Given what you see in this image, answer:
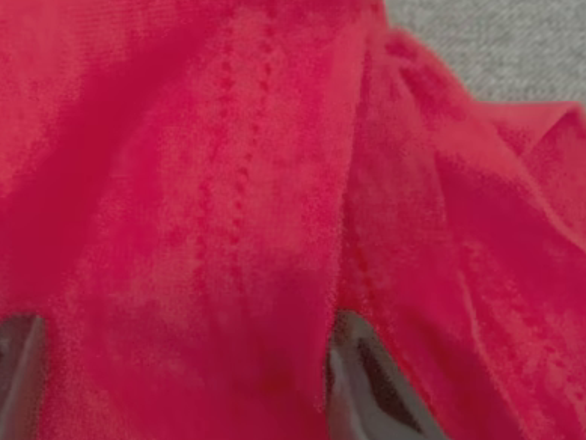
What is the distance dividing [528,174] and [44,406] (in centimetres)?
8.5

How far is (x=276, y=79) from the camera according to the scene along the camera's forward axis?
0.115 meters

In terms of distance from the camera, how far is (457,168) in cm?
12.1

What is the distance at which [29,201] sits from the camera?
4.43 inches

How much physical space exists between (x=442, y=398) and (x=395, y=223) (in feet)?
0.090

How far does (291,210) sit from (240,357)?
0.076ft

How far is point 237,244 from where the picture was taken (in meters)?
0.108

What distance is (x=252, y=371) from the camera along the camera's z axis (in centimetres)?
10.9

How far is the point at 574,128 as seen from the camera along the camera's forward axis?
0.424 ft

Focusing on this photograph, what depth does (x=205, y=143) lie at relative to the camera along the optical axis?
11.3cm

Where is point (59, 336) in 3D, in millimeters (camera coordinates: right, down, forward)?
(-37, 18, 112)

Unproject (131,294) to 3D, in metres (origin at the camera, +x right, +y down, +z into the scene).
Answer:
(-0.025, 0.011, 0.111)

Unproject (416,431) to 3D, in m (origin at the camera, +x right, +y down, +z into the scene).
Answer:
(0.015, 0.025, 0.088)

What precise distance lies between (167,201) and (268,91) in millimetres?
22

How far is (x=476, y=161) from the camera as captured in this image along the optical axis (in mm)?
121

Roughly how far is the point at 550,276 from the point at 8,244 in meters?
0.085

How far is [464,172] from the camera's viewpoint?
0.395 feet

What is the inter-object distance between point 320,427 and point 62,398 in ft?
0.131
